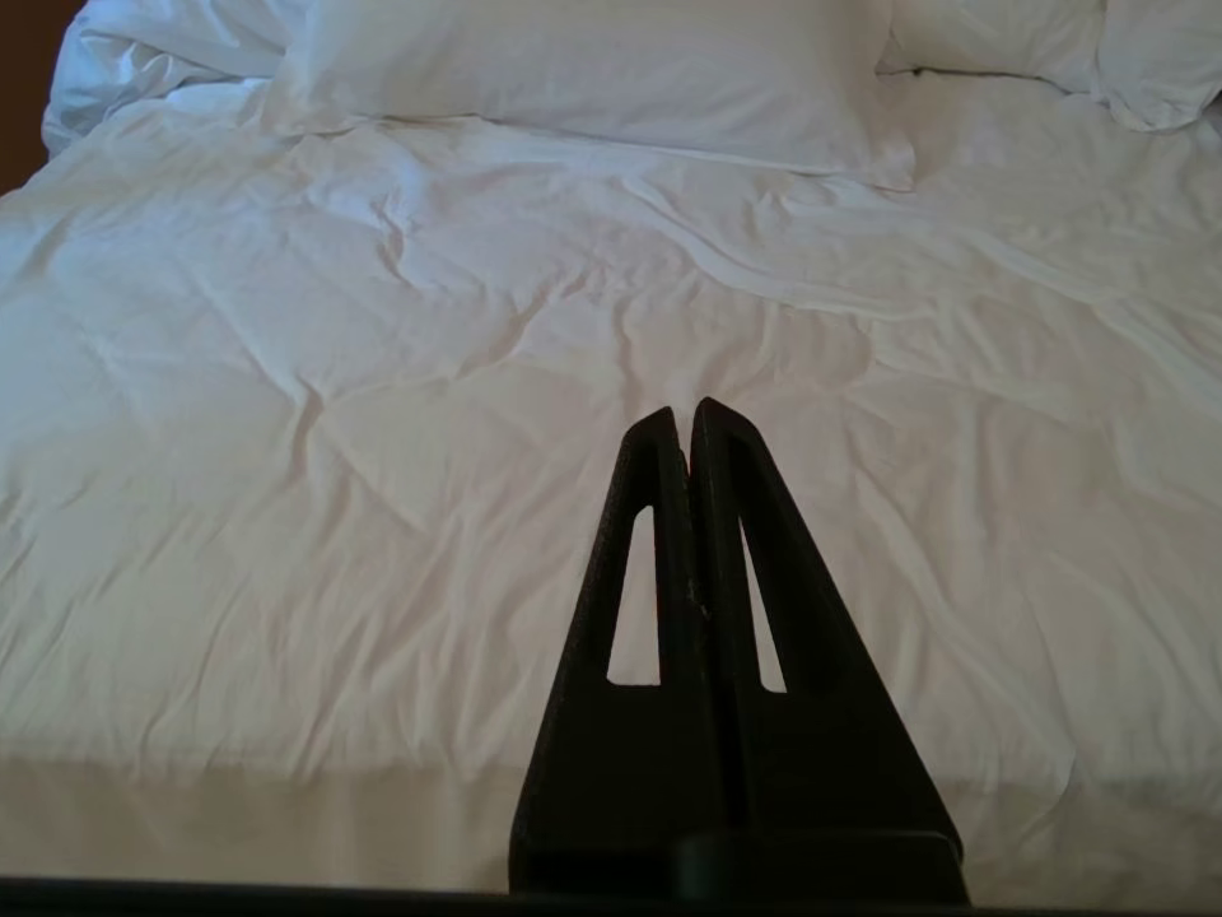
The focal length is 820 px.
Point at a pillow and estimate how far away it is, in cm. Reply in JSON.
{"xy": [721, 78], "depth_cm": 92.8}
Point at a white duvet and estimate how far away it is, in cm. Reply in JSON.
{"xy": [211, 424], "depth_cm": 62.7}
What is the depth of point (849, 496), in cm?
54.9
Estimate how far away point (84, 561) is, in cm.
53.4
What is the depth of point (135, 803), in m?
0.491
